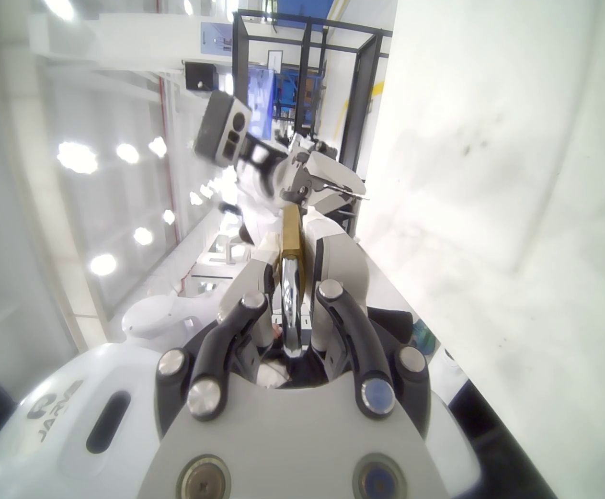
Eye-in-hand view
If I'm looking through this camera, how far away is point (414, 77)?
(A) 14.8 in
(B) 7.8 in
A
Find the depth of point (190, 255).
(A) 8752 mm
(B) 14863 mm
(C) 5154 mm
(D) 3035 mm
C
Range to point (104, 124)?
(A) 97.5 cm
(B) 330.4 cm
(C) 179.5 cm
B
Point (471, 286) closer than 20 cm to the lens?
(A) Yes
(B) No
B
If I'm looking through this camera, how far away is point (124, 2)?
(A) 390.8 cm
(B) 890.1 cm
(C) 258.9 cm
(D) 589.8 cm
C
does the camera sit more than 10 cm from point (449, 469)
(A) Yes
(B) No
A
